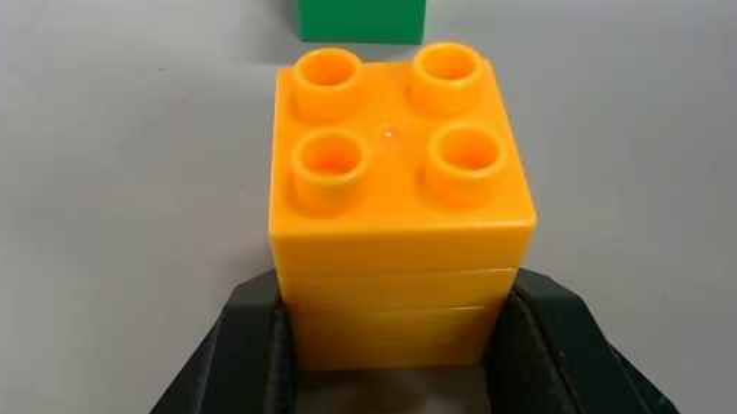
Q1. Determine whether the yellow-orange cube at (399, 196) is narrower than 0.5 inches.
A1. no

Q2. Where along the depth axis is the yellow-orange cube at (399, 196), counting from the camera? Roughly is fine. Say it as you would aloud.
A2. three inches

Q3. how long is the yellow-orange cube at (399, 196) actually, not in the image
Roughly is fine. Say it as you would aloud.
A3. two inches

